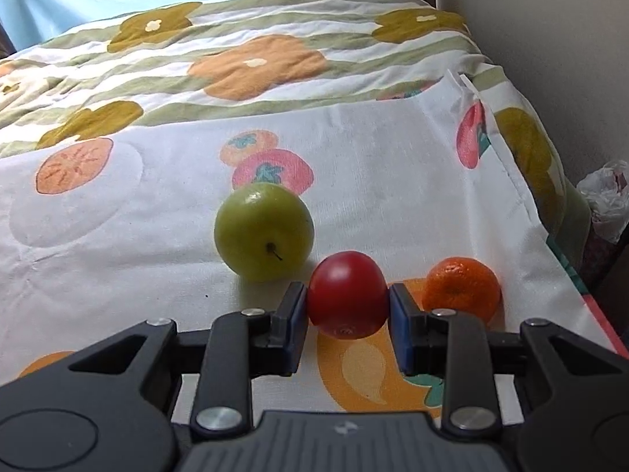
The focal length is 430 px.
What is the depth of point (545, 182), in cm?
57.9
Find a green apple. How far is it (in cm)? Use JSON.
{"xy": [262, 230], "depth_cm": 21.6}
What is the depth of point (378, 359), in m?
0.203
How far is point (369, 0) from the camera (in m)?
1.117
